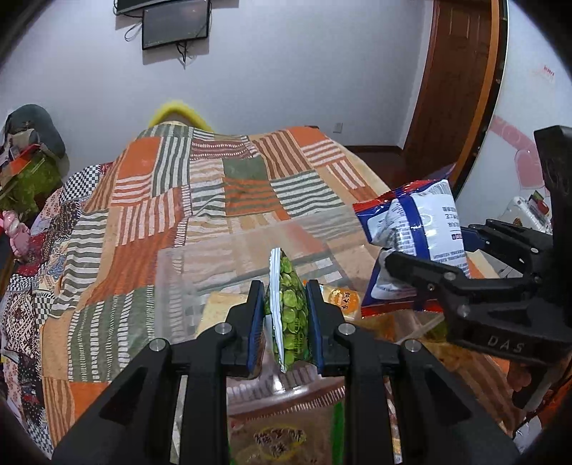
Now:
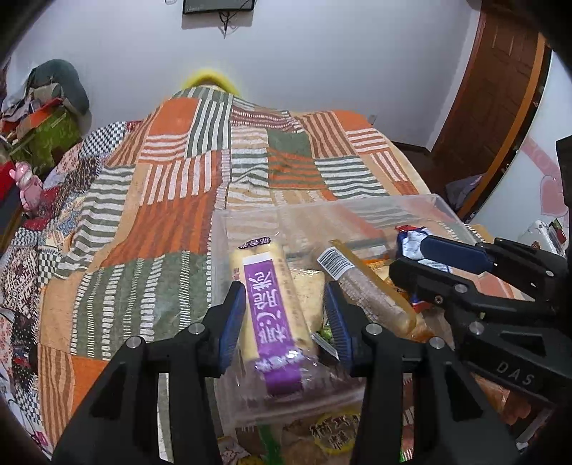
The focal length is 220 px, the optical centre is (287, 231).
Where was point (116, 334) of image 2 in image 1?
[102, 359]
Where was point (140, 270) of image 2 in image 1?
[116, 305]
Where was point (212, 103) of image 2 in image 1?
[173, 139]
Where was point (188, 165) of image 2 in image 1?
[154, 204]
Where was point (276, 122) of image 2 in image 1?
[235, 148]
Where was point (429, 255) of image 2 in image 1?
moved
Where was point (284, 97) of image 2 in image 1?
[249, 119]
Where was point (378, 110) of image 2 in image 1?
[344, 117]
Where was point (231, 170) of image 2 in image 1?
[192, 204]
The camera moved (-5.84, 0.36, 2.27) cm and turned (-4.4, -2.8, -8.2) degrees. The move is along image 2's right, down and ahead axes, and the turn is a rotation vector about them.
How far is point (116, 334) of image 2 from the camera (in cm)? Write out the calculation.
Same point in image 1: (102, 359)
Lens distortion: too large to triangulate
Estimated depth: about 15.5 cm
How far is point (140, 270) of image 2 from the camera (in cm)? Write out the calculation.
Same point in image 1: (116, 305)
Lens distortion: too large to triangulate
Estimated depth: about 20.5 cm
